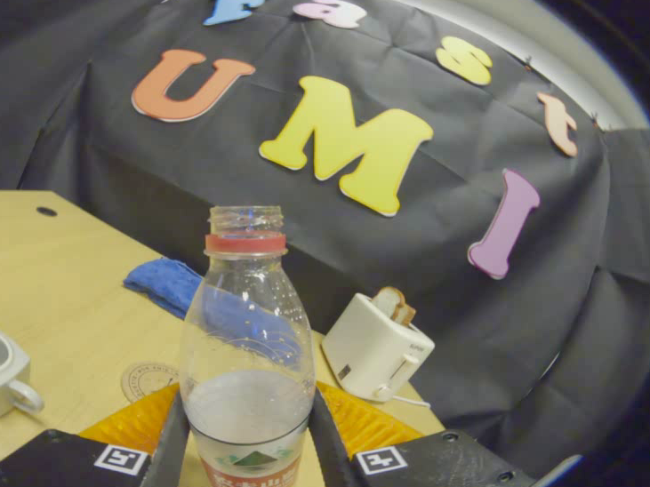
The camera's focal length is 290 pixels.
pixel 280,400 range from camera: 9.3 cm
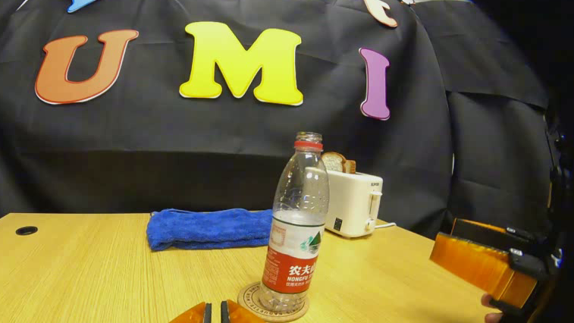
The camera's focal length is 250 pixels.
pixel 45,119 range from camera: 37.6 cm
